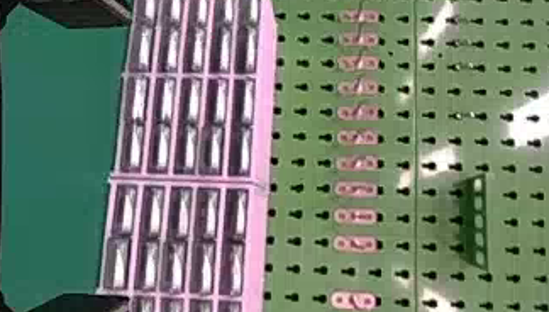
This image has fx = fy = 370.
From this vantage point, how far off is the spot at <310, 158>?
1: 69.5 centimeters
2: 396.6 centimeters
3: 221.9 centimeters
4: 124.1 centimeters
1: 69.5 centimeters

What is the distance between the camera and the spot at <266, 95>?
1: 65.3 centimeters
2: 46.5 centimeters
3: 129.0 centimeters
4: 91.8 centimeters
1: 65.3 centimeters

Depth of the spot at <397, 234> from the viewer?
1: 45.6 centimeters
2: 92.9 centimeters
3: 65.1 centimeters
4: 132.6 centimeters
3: 65.1 centimeters

